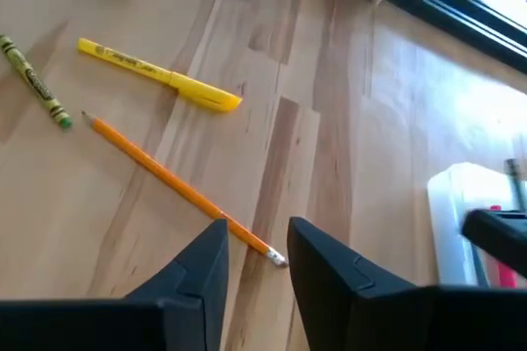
the green crayon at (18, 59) along-axis offset from the gripper tips: 14.1 centimeters
end effector lateral offset to the green crayon: 15.8 centimeters to the left
